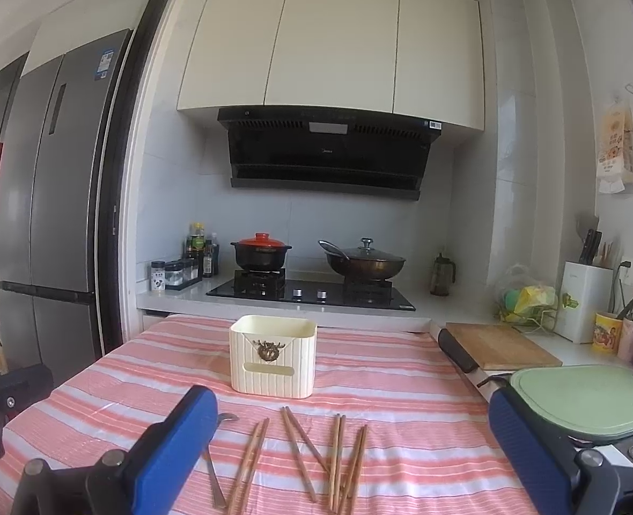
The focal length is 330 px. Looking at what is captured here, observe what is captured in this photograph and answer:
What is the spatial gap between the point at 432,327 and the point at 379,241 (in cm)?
67.3

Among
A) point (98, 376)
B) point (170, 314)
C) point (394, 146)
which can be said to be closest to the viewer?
point (98, 376)

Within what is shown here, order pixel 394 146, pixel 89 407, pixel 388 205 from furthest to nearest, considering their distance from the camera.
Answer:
pixel 388 205, pixel 394 146, pixel 89 407

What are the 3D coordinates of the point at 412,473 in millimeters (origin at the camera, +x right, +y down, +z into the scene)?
(126, 295, 367)

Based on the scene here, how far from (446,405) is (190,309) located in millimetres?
839

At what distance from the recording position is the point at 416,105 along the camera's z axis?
45.24 inches

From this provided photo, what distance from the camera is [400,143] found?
4.367ft

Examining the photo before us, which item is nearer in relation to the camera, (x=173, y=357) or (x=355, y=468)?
(x=355, y=468)

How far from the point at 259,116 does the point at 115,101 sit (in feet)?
1.863

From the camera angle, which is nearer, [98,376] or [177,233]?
[98,376]

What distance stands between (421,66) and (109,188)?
49.19 inches

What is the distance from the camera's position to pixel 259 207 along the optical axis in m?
1.592

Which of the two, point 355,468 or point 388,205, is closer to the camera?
point 355,468

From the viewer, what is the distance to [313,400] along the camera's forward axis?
573 millimetres

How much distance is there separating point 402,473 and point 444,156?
4.934 ft

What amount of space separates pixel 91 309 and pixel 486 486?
4.189ft

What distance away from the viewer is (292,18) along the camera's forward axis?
114.1 cm

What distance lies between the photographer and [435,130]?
45.71 inches

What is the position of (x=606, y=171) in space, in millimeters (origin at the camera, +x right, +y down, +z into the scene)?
(932, -319, 743)

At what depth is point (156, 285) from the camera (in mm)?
1111

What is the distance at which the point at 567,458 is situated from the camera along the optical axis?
0.178 feet

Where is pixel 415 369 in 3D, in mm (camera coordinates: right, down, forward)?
(233, 265, 726)

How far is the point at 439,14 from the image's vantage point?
1.101 meters
